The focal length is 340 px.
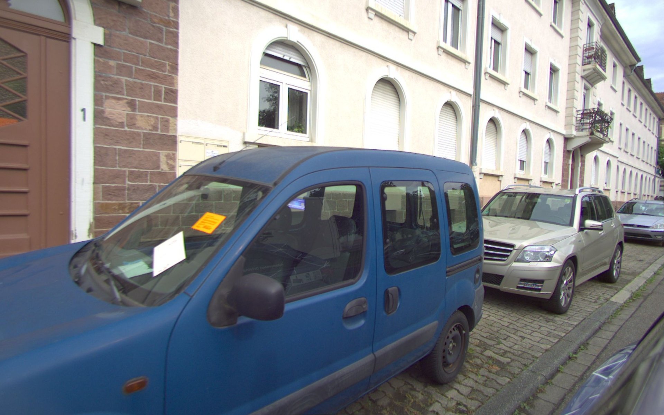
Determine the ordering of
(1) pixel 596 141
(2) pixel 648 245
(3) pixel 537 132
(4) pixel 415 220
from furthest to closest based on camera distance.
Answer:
(1) pixel 596 141 → (3) pixel 537 132 → (2) pixel 648 245 → (4) pixel 415 220

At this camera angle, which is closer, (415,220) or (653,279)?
(415,220)

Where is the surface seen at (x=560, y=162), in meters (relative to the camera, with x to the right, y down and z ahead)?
(10.42, -1.77, 15.36)

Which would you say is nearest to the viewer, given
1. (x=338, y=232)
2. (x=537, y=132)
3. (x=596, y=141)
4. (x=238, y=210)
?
(x=238, y=210)

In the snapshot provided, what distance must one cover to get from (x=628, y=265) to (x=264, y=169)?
9327 mm

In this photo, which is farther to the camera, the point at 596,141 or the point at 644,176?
the point at 644,176

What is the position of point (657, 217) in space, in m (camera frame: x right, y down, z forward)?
(10.99, 0.45, 11.42)

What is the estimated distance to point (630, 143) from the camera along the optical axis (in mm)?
26546

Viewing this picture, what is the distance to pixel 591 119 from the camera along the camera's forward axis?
17173 mm

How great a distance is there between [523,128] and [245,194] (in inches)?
527

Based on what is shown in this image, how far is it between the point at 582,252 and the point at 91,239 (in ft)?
18.0

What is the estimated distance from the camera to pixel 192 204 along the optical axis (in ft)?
5.86

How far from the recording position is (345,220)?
330 cm

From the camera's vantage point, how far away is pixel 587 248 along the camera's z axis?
15.9 ft

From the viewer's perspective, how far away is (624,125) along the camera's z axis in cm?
2486

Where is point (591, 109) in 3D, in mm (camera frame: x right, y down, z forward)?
(13083, -4488, 16989)

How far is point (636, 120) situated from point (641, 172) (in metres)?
5.44

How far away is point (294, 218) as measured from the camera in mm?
2550

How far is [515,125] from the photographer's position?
12103mm

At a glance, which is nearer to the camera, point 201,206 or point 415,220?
point 201,206

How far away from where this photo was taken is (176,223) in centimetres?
172

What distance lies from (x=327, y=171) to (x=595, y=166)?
22923mm

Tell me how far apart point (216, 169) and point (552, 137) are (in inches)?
647
